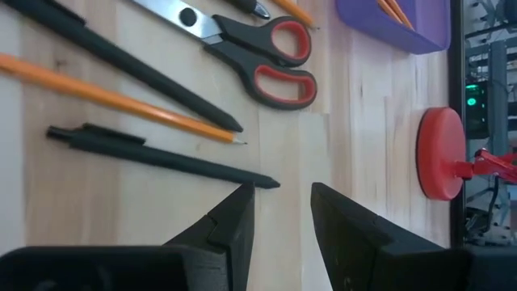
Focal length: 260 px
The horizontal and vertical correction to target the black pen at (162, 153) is 65 millimetres left and 1 millimetre up.
